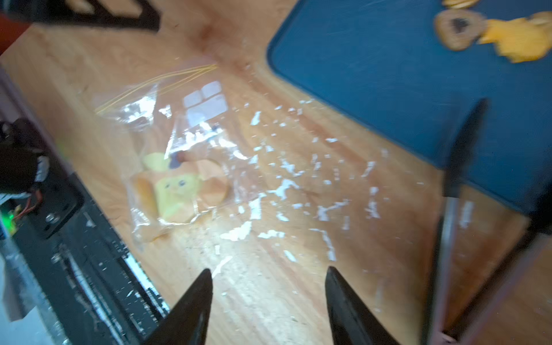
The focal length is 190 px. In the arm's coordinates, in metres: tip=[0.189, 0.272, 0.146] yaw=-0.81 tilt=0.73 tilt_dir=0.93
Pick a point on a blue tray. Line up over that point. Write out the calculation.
Blue tray: pixel (361, 53)
Going straight down, the gripper lands at: (287, 247)
Error right in the picture ≈ 0.101 m
Error up in the picture ≈ 0.226 m
Picture right, in the arm's axes = (cos(yaw), sin(yaw)) = (cos(-0.81), sin(-0.81)) = (0.689, -0.724)
Picture up, in the arm's axes = (-sin(yaw), cos(yaw)) = (0.724, 0.689)
Move = error right × picture right + error up × picture up = 0.101 × (0.689, -0.724) + 0.226 × (0.724, 0.689) = (0.233, 0.083) m
New position = tip + move = (0.189, 0.272) + (0.233, 0.083) = (0.422, 0.355) m
Distance to move = √(0.233² + 0.083²) = 0.247 m
Lined up before the move (within 0.02 m)? 0.247 ≥ 0.02, so no
